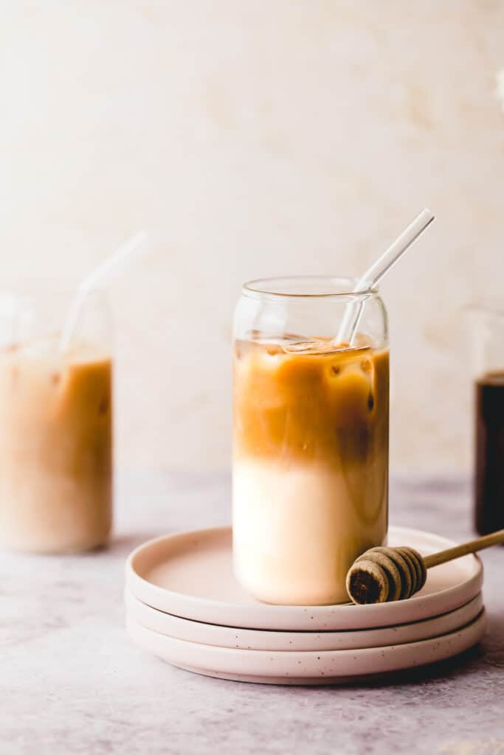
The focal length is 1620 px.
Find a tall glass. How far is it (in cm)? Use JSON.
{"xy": [308, 438], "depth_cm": 75.1}
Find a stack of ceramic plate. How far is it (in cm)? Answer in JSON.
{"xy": [291, 635], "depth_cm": 71.6}
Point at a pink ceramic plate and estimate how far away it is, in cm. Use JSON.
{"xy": [305, 661], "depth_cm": 71.6}
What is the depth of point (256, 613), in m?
0.716
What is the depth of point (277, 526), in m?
0.760
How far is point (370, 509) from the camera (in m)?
0.768
